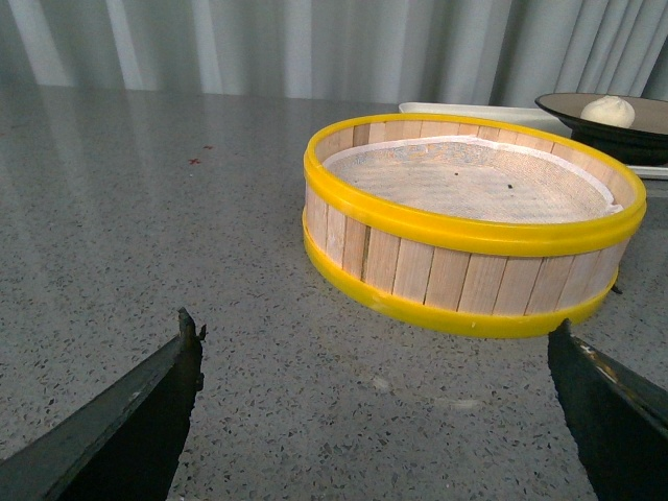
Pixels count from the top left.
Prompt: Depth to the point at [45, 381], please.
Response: Its depth is about 18.5 cm.

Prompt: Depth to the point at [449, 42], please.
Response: Its depth is about 69.8 cm.

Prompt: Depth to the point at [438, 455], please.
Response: Its depth is about 16.3 cm.

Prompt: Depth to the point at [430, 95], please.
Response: Its depth is about 74.8 cm.

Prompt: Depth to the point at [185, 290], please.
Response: Its depth is about 24.6 cm.

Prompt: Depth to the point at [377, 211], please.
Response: Its depth is about 20.8 cm.

